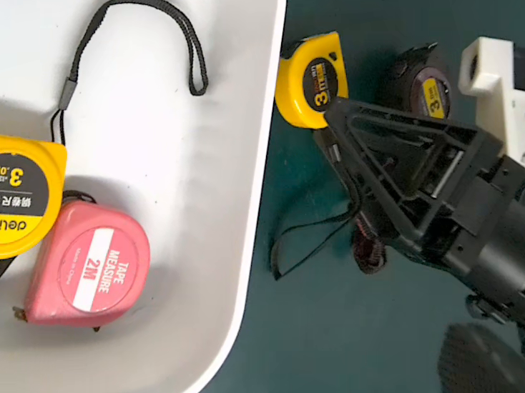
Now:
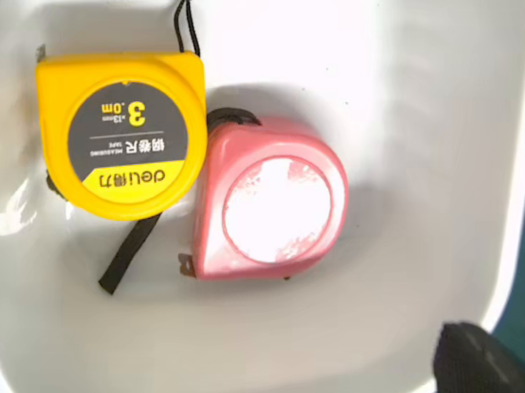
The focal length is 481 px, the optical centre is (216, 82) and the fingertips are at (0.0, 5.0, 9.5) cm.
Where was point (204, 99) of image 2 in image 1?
[63, 176]
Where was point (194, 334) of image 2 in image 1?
[16, 371]
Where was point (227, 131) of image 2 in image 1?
[73, 204]
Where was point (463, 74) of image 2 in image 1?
[227, 189]
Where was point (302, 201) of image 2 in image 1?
[117, 263]
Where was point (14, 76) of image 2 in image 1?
out of view
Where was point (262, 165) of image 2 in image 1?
[94, 231]
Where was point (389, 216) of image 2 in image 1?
[174, 289]
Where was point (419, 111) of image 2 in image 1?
[201, 212]
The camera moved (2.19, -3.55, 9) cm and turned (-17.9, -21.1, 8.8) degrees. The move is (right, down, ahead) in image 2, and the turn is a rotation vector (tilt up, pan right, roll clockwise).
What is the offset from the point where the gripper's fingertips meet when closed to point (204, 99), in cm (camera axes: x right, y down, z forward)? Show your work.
Match in image 1: (63, 176)
Lens distortion: small, but non-square pixels can throw off triangulation
Depth by eye: about 16.4 cm
Right of the camera = (x - centre x) * depth / focal length = (204 - 216) * 16.4 / 481 = -0.4 cm
Down from the camera = (y - centre y) * depth / focal length = (99 - 82) * 16.4 / 481 = 0.6 cm
From the fingertips = (right, down, depth) - fingertips = (-0.4, 0.6, 16.4) - (0.0, 5.0, 9.5) = (-0.4, -4.4, 6.9) cm
If I closed now, would that point be between the fingertips? no
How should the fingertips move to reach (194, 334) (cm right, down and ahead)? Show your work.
Match in image 1: (16, 371)
Lens distortion: small
Corrected for the turn = (16, 371) rotated by (17.9, 21.1, -8.8) degrees = (243, 192)
Shift in y = 192 - 334 = -142 px
Pixels from centre = 192 - 82 = 110 px
Depth = (focal length * move down - pixels from centre * move ahead) / shift = (481 * (-3.55) - 110 * 9) / (-142) = (-1707.55 - 990) / (-142) = -2697.55 / (-142) = 19.0 cm
Right of the camera: about -0.9 cm
Down from the camera: about 9.3 cm
From the fingertips = (right, down, depth) - fingertips = (-0.9, 9.3, 19.0) - (0.0, 5.0, 9.5) = (-0.9, 4.3, 9.5) cm
If I closed now, would that point be between the fingertips? no
